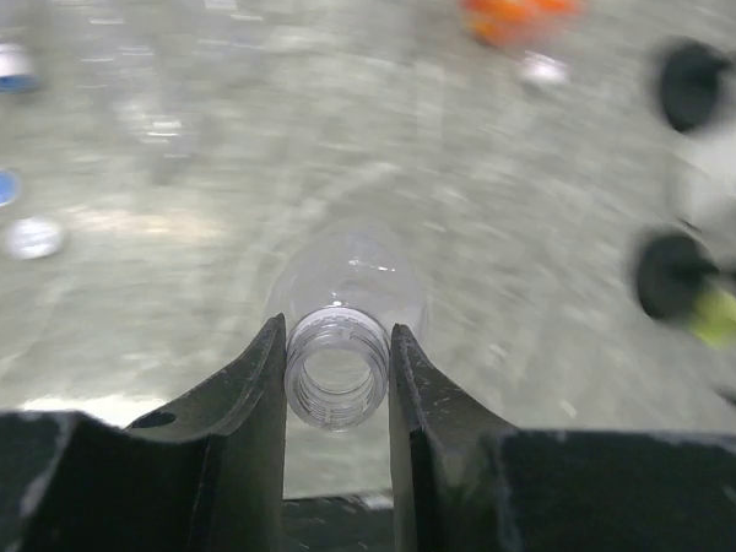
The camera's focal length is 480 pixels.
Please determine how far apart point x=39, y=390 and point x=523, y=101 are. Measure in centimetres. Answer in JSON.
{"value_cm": 52}
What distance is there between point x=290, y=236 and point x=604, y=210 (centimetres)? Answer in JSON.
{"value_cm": 35}
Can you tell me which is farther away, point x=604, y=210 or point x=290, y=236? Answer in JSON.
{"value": "point x=604, y=210"}
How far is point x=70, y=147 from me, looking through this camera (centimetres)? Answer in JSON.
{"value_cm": 38}
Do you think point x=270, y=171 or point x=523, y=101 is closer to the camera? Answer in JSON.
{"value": "point x=270, y=171"}
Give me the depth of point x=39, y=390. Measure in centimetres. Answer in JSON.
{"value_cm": 37}
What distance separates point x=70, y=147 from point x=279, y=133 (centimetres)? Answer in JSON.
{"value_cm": 17}
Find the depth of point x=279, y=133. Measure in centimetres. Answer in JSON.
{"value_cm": 43}
